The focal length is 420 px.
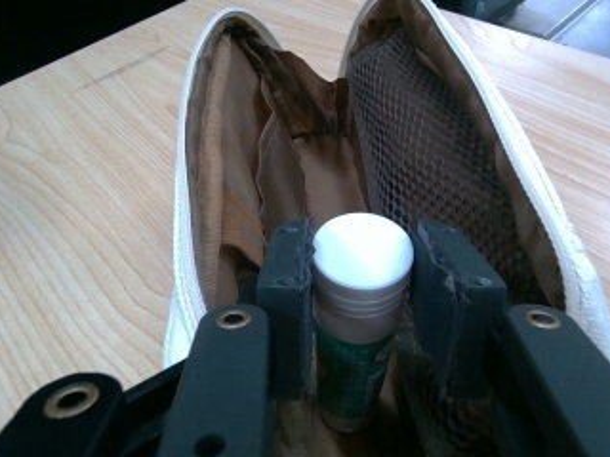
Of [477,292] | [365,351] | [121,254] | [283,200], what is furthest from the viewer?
[121,254]

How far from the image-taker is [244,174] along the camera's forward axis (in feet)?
0.53

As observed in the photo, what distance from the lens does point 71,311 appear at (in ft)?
0.73

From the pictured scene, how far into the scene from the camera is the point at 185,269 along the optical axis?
0.303 feet

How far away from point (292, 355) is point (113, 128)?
0.987 ft

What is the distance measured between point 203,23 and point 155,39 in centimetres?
4.8

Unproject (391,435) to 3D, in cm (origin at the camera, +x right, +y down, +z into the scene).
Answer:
(3.4, 8.1, 16.0)

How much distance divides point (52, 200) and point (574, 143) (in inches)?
13.15

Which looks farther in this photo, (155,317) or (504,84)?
(504,84)

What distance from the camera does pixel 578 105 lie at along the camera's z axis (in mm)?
266

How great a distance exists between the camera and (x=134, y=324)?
0.21 metres

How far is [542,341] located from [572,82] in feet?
0.96

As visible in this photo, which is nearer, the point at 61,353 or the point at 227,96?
the point at 227,96

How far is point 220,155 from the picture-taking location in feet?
0.44

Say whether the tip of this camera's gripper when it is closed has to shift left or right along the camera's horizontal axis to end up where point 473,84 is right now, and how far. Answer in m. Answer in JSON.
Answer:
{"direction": "right", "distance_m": 0.031}

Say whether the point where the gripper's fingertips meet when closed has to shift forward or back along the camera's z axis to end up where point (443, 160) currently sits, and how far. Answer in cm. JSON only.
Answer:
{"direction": "forward", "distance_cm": 3.1}

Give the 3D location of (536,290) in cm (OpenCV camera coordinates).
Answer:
(6.0, 1.6, 10.3)

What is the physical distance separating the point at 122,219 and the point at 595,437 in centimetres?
25.9

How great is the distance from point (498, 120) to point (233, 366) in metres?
0.09

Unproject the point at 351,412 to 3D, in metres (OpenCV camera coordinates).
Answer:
(0.016, 0.064, 0.142)

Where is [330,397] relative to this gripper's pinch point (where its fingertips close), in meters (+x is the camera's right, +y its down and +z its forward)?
(-0.007, 0.049, 0.025)

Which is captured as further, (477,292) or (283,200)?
(283,200)

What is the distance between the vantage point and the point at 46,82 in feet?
1.25

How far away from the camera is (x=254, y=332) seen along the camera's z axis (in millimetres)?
65

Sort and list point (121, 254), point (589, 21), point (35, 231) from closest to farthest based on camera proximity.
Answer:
point (121, 254), point (35, 231), point (589, 21)

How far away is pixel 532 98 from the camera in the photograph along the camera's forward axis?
0.908 feet

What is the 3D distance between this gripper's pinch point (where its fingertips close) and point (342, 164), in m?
0.15
